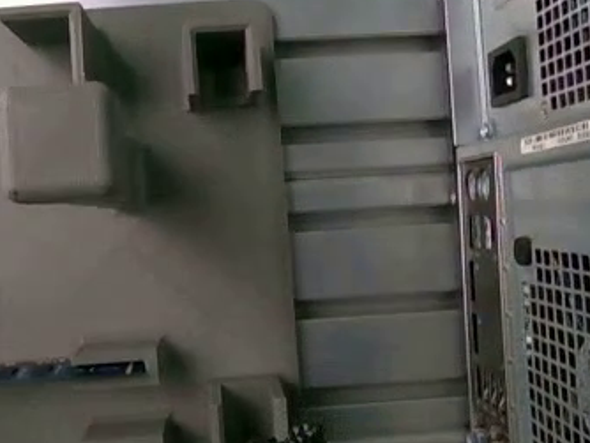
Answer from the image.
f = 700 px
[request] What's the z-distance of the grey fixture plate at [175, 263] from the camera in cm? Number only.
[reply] 30.8
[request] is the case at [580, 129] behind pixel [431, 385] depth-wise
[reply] no
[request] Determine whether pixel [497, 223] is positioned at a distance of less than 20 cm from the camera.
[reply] no
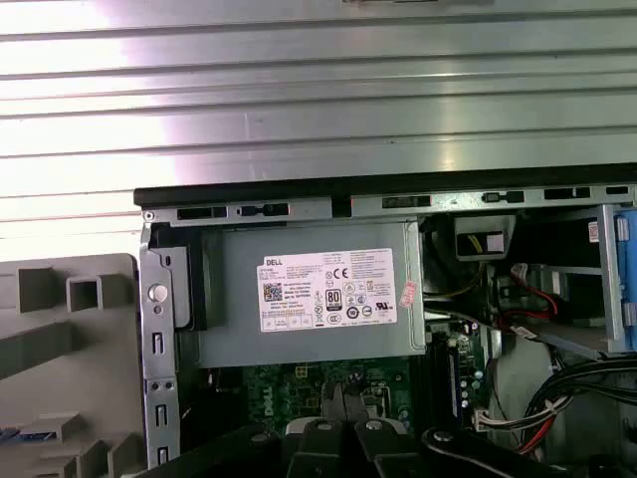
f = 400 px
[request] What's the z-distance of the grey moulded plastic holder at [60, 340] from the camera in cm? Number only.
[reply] 35.6
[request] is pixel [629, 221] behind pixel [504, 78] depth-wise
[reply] no
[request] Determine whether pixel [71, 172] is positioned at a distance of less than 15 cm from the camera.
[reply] no
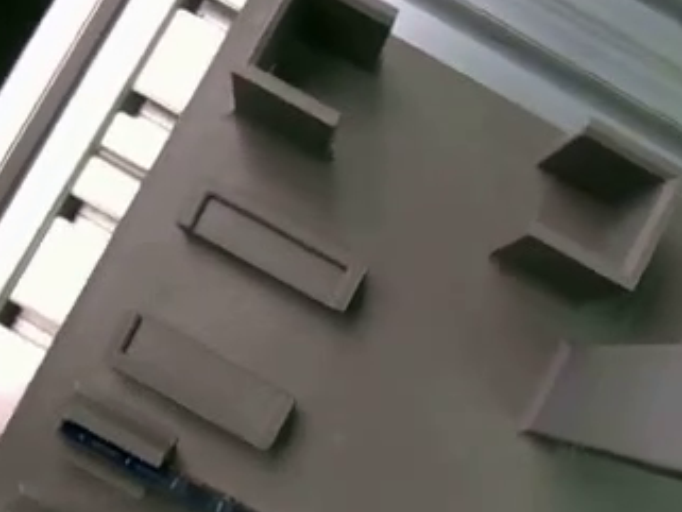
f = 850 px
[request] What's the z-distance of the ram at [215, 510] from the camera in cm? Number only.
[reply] 23.8
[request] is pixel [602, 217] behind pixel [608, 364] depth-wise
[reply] yes
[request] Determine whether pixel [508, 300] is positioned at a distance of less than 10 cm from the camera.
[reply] no
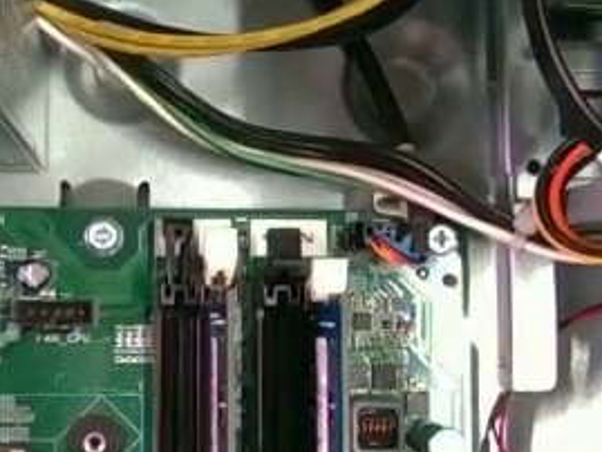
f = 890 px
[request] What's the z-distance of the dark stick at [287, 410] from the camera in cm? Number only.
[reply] 17.5
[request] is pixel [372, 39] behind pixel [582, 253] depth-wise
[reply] yes
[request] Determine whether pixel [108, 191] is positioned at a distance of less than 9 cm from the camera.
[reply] no
